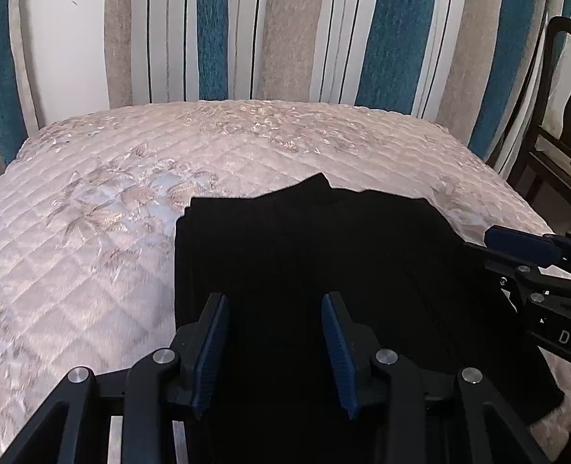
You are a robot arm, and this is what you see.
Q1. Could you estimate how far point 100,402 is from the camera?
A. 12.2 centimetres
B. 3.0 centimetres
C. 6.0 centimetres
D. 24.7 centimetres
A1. C

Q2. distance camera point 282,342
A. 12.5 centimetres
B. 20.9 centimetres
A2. A

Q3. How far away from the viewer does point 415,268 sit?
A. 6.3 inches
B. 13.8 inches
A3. A

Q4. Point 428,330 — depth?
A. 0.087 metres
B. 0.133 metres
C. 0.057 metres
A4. B

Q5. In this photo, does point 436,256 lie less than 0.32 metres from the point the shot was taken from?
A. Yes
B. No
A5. A

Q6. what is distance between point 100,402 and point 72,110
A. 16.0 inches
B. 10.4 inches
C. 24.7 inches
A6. C

